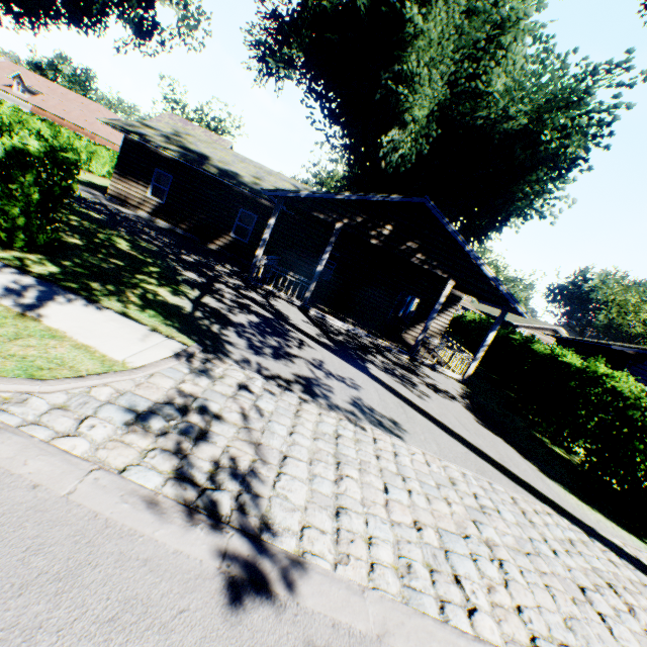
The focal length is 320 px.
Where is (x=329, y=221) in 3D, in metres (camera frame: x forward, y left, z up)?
(12.70, -0.22, 3.99)

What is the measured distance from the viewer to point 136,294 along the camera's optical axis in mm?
7082

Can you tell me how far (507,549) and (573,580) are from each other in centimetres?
96

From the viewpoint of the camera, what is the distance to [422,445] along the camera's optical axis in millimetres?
6332

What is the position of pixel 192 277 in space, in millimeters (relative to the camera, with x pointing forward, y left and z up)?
(10469, 4237, 1489)

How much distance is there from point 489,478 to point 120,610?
629cm

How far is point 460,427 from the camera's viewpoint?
835 cm

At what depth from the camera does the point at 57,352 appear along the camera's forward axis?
3.98m

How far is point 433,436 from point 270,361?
152 inches

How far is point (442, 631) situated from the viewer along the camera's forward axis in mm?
2873

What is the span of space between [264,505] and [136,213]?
19.1 metres

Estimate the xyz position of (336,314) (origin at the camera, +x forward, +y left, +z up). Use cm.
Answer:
(1505, -59, 40)

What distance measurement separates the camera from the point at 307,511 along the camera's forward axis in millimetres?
3461

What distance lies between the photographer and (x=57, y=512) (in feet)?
7.95

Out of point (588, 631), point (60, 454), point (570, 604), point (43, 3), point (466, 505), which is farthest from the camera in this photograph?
point (43, 3)

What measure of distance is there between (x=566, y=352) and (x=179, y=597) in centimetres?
1399

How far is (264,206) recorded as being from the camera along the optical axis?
690 inches

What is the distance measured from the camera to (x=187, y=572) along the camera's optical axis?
2.43 meters

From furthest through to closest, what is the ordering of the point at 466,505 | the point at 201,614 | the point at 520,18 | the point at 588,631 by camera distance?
the point at 520,18 > the point at 466,505 > the point at 588,631 > the point at 201,614

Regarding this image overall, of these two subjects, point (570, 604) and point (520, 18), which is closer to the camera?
point (570, 604)

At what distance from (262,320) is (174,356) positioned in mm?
4343

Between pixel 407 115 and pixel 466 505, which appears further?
pixel 407 115

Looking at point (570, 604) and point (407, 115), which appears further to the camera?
point (407, 115)
